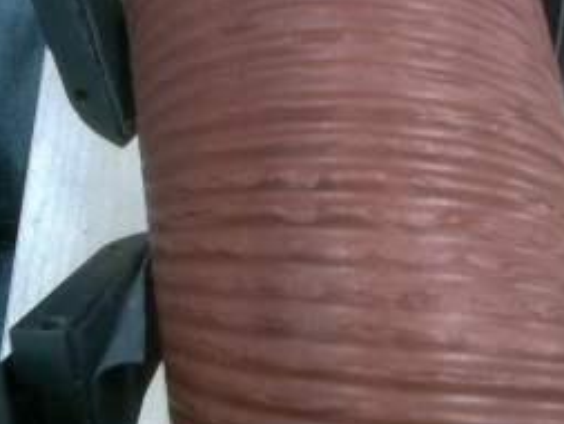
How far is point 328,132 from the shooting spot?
2.09 inches

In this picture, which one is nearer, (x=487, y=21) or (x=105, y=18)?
(x=487, y=21)

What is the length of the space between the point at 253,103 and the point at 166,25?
2.1 cm

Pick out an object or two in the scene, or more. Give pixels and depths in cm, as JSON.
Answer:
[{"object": "ribbed wall", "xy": [373, 235], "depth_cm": 5.0}]

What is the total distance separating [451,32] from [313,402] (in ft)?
0.147

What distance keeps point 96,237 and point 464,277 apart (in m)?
0.135

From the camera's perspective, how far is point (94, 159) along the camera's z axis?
0.169m

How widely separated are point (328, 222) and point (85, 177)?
0.447 feet

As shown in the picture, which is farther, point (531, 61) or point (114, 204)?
point (114, 204)

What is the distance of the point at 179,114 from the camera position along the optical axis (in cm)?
6.4

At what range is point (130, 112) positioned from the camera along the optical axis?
0.098 metres

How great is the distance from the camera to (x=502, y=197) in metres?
0.054

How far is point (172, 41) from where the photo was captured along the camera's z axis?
6.6 centimetres

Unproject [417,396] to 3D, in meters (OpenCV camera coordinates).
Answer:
(0.013, 0.018, 0.047)

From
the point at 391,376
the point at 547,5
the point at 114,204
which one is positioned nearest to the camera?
the point at 391,376

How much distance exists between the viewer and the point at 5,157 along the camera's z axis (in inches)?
10.08

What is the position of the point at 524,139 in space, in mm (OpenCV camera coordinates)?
(30, -9, 58)

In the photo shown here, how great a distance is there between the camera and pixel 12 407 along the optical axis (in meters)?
0.059
